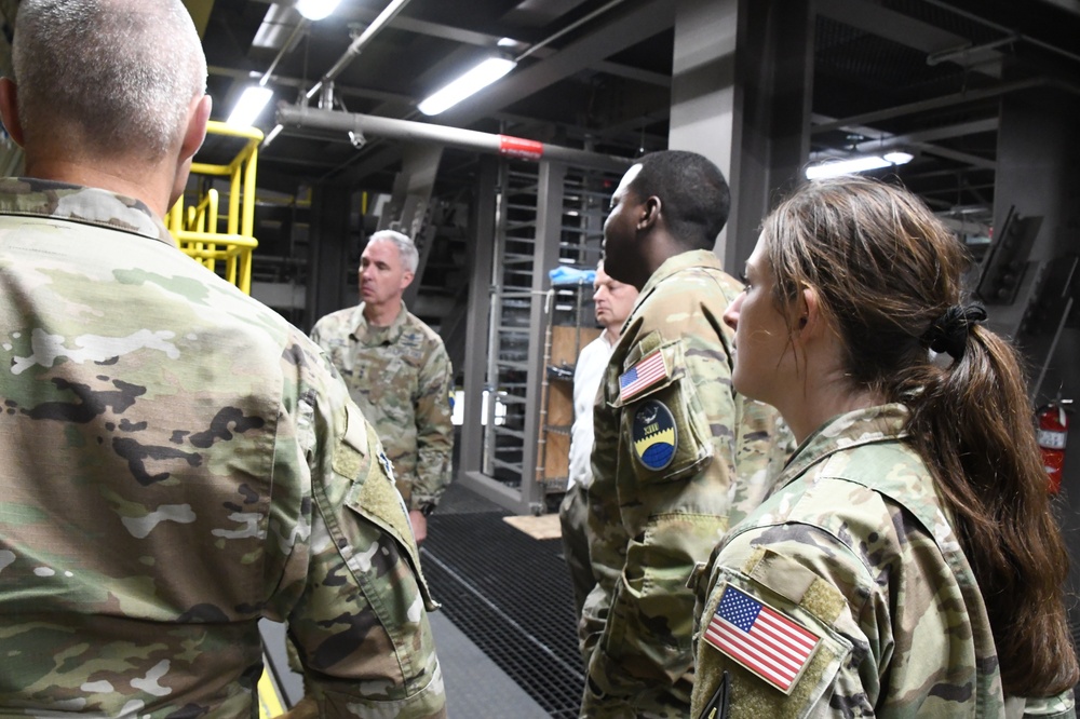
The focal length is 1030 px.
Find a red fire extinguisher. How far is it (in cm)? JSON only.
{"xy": [1053, 439], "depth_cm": 456.1}
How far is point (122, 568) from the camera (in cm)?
156.5
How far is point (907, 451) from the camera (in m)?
1.611
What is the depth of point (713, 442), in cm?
210.4
